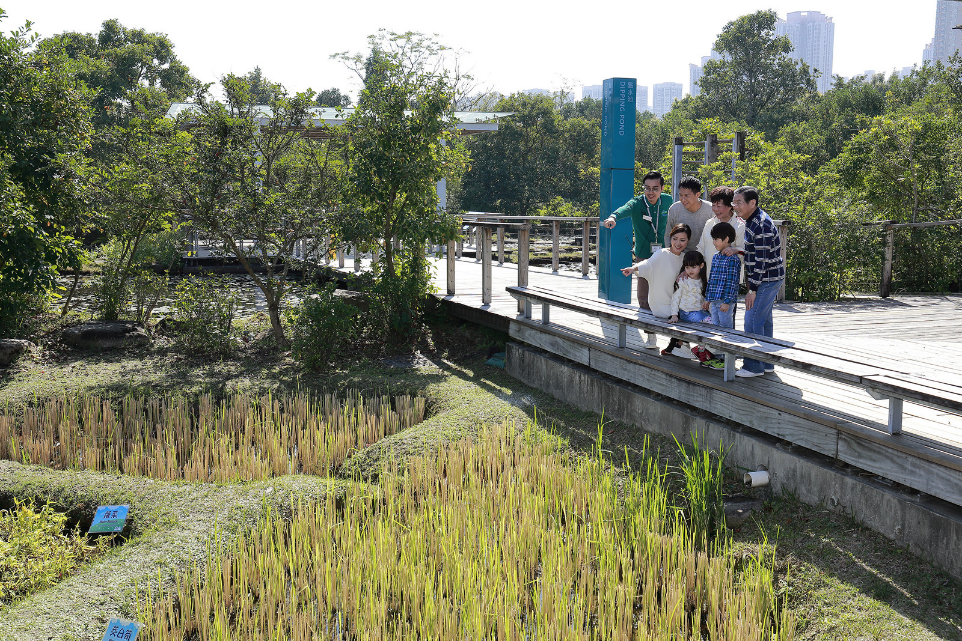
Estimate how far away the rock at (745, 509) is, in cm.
435.5
